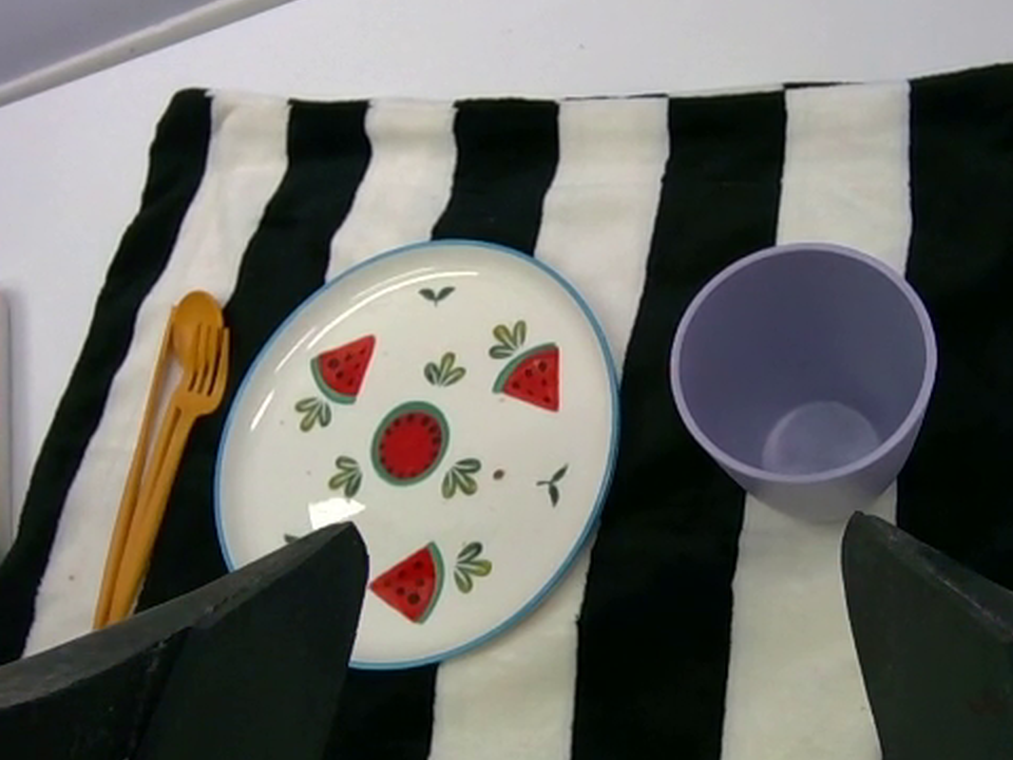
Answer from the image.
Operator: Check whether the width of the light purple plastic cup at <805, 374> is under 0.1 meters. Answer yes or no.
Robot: yes
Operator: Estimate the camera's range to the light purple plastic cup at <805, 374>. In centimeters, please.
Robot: 32.6
